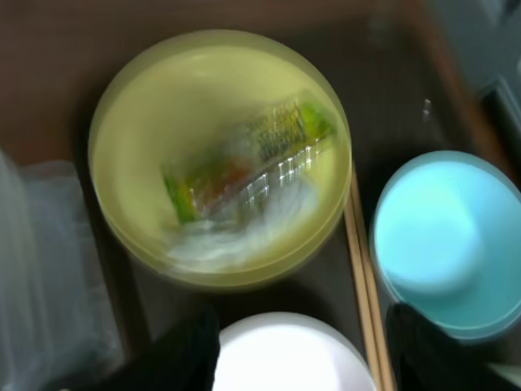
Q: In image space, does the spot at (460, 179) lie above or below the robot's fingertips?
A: Above.
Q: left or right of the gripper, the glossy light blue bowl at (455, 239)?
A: Right.
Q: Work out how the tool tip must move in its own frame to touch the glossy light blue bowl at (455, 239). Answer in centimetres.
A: Right: 12.5 cm, down: 8.2 cm, forward: 16.8 cm.
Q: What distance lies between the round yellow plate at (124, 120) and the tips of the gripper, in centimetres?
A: About 22.1 cm.
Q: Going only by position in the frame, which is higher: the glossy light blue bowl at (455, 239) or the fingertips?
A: The glossy light blue bowl at (455, 239).
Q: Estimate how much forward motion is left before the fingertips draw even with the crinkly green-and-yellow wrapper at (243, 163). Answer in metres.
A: About 0.168 m.
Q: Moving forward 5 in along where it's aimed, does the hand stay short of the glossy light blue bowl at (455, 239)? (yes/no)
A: Yes.
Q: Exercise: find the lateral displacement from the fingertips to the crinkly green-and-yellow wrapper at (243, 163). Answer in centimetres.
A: Left: 4.0 cm.
